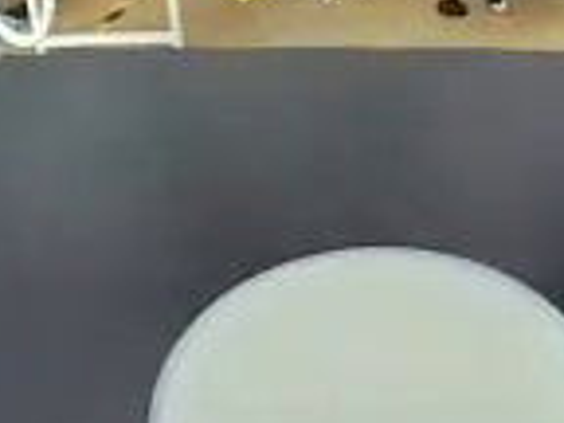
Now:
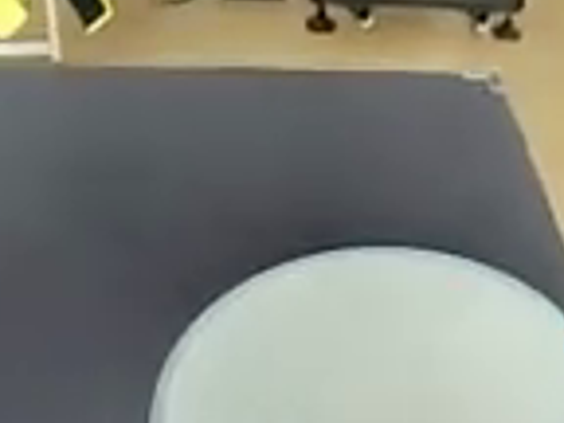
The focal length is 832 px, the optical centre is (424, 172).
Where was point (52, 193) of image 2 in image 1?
[254, 194]
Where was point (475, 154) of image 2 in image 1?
out of view
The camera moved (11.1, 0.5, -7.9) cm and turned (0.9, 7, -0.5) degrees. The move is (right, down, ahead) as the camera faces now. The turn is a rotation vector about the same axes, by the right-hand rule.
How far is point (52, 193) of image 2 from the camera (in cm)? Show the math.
Same point in image 1: (254, 194)
Lens distortion: too large to triangulate
Estimated depth ≈ 59.1 cm
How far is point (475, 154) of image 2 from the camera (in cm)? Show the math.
Same point in image 1: out of view, so can't triangulate
Estimated depth ≈ 69.9 cm
